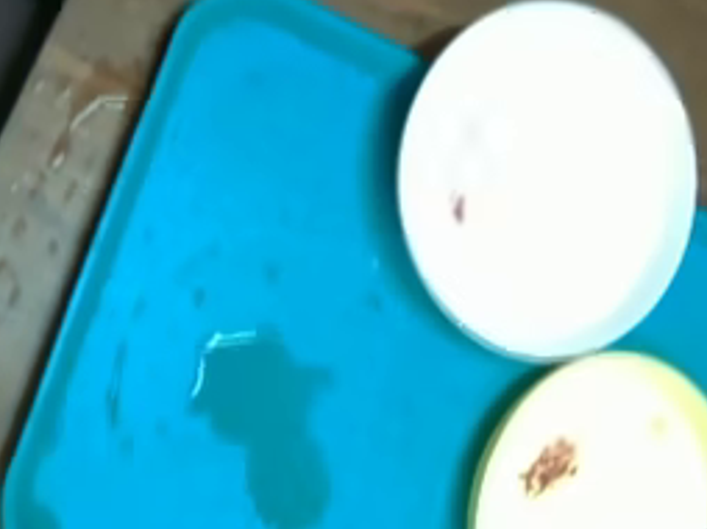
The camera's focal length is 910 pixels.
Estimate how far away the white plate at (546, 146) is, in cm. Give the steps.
Physical size ≈ 18.9 cm
Opposite edges: (546, 1), (546, 357)
Size in the image = 357 − 1 = 356 px
Depth = focal length × physical size ÷ size in the image = 910 × 18.9 ÷ 356 = 48.3 cm
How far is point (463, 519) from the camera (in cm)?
46.9
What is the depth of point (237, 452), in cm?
42.7
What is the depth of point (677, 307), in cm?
53.4
